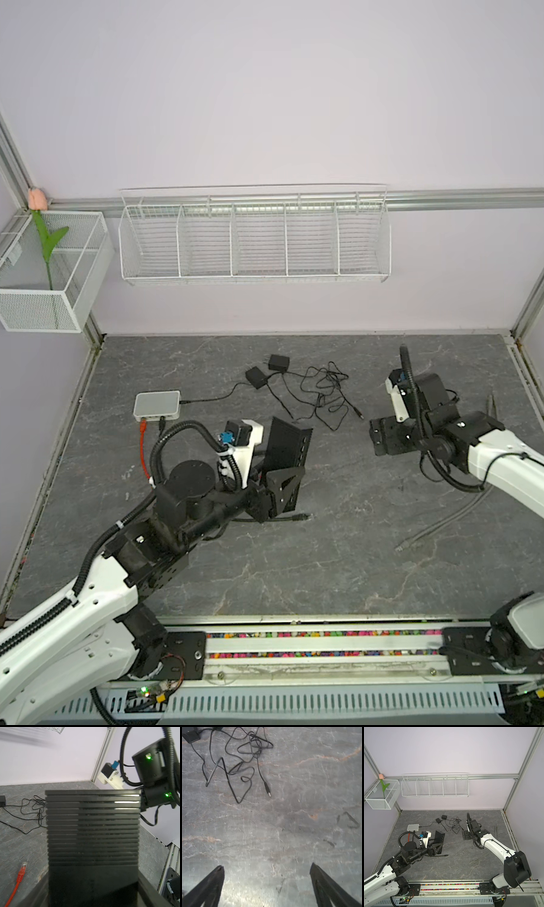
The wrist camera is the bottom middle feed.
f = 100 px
**Question:** How far to the left or right of where the gripper is pointing is the black barrel plug seen at (267, 789)? Give it in centimeters. Tell me briefly.
**Answer:** It's 0.4 centimeters to the right.

**Question:** In the gripper frame, how far must I translate up or down so I'm aligned with the black barrel plug seen at (267, 789)? Give it in centimeters. Tell me briefly.
**Answer:** Around 2.7 centimeters up, I think.

**Question:** How far must you still advance to be level with the black barrel plug seen at (267, 789)? Give it in centimeters. Tell me briefly.
**Answer:** The black barrel plug seen at (267, 789) is 17.8 centimeters ahead.

